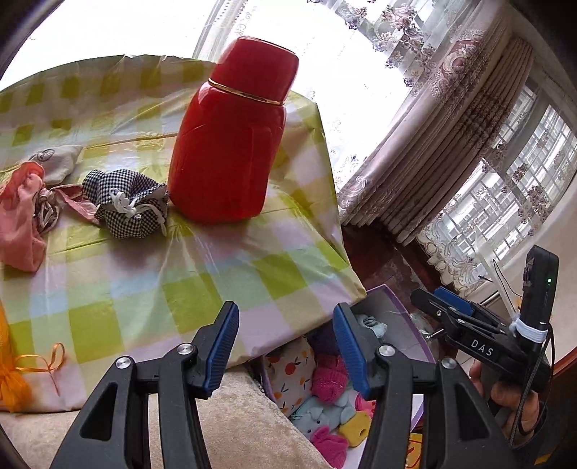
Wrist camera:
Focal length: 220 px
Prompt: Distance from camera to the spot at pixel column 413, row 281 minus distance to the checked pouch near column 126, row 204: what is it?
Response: The spot at pixel column 413, row 281 sits deeper in the scene than the checked pouch near column 126, row 204, by 58.3 in.

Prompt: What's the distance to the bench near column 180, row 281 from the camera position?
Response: The distance between the lens and the bench near column 180, row 281 is 8.5 in.

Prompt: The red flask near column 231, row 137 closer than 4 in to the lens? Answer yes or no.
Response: no

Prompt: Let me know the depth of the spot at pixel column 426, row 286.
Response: From where the picture was taken, the spot at pixel column 426, row 286 is about 67.2 in away.

